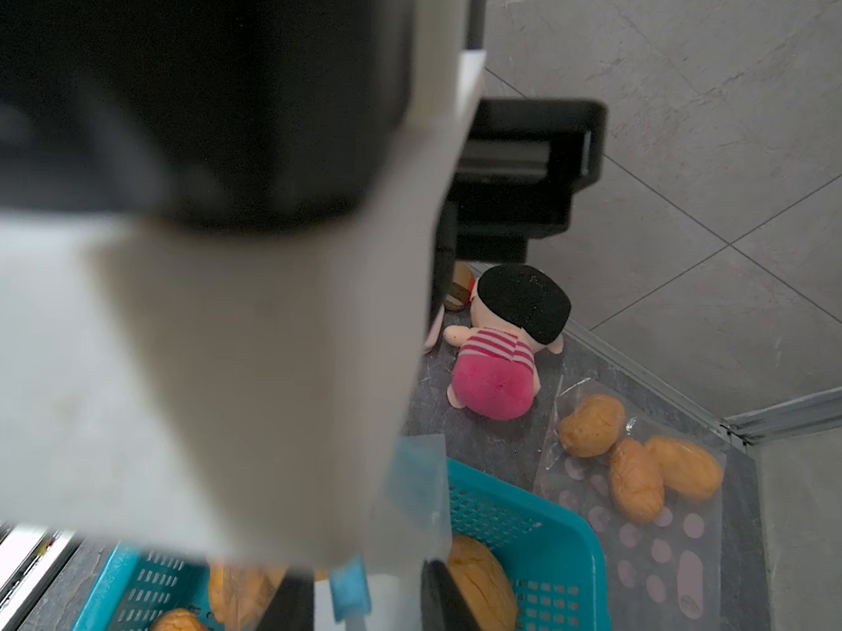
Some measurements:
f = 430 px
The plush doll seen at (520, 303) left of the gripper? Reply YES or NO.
NO
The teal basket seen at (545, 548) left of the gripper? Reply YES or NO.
NO
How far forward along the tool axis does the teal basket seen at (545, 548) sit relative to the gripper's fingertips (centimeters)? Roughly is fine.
20 centimeters
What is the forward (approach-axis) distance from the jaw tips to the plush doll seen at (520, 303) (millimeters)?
392 millimeters
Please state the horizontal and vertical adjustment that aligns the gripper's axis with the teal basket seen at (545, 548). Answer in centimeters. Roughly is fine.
15 centimeters right, then 24 centimeters down
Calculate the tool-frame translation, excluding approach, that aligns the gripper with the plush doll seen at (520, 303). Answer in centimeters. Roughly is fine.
16 centimeters right, then 10 centimeters down
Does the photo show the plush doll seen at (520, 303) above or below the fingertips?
above
